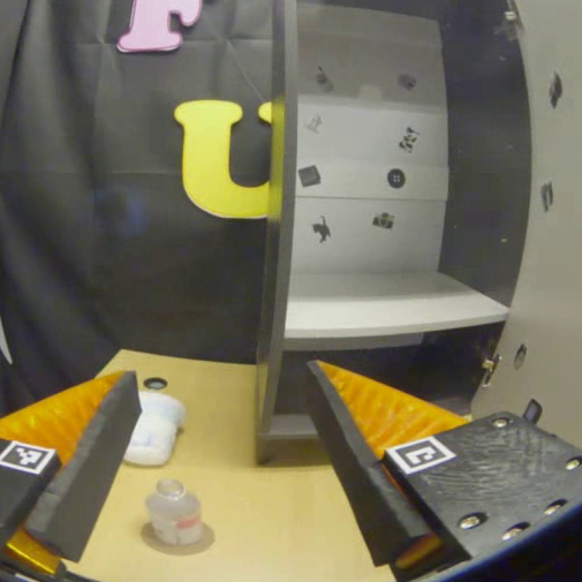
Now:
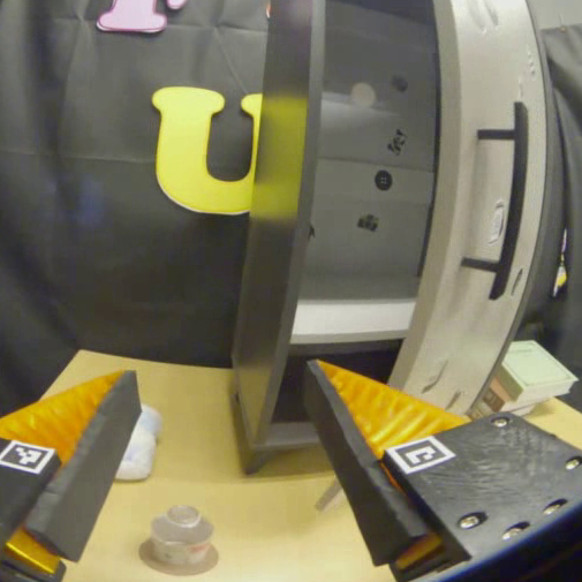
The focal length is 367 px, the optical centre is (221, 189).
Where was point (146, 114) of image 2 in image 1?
[171, 128]
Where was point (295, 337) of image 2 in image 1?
[293, 335]
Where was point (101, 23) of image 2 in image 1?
[121, 45]
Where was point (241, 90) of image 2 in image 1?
[258, 99]
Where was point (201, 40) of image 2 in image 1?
[216, 54]
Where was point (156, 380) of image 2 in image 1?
[186, 376]
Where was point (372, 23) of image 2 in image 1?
[374, 22]
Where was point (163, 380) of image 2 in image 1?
[193, 376]
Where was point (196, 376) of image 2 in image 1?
[224, 371]
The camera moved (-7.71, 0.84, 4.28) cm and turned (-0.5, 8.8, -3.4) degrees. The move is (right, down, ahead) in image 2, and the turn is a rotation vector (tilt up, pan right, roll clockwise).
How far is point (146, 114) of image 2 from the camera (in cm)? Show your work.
In image 1: (171, 128)
Lens distortion: too large to triangulate
Depth by eye ≈ 81.6 cm
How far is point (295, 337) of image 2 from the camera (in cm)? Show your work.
In image 1: (293, 335)
Lens distortion: too large to triangulate
Depth by eye ≈ 38.5 cm
